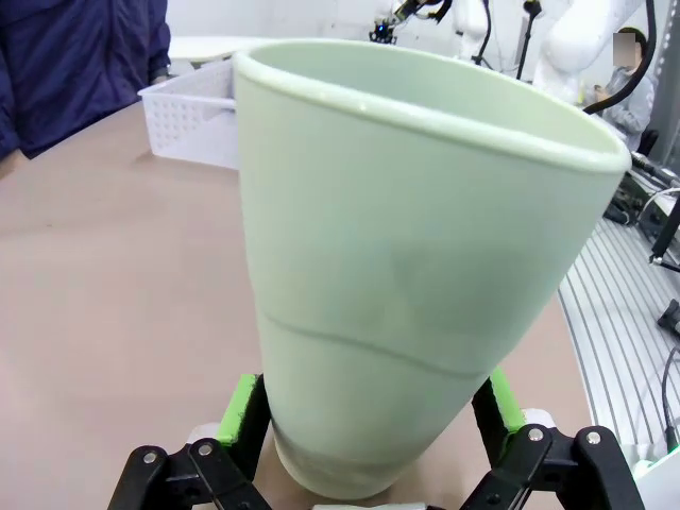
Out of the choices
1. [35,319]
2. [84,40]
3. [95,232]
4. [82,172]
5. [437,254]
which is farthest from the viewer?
[84,40]

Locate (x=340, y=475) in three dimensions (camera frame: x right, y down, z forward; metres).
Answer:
(-0.003, 0.070, 0.122)

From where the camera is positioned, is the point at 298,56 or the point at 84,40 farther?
the point at 84,40

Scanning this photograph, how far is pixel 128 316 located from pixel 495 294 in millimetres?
213

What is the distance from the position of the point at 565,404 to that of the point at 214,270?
0.793 ft

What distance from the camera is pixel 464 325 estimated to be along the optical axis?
2.71 inches

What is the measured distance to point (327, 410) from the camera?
9.4 cm

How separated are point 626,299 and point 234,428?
0.682 metres

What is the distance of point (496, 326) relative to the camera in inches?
2.78

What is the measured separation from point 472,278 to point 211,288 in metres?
0.203

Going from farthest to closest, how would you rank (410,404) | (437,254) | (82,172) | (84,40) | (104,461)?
1. (84,40)
2. (82,172)
3. (104,461)
4. (410,404)
5. (437,254)

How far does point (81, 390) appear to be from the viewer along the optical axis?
16.1cm

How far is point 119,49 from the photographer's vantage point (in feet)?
1.733

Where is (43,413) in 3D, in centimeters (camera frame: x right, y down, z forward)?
(-15.6, 7.2, 14.3)

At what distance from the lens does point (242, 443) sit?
0.103m

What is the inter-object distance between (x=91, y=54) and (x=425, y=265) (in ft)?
2.346

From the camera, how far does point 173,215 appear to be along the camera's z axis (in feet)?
0.949

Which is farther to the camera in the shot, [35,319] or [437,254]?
[35,319]

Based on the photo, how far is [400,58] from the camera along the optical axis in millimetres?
102

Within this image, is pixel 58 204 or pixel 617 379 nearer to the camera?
pixel 58 204

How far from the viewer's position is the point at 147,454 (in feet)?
0.286

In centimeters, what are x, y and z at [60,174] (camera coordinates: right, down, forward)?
(-31.2, -10.8, 32.4)

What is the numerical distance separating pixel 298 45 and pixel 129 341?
18.0cm
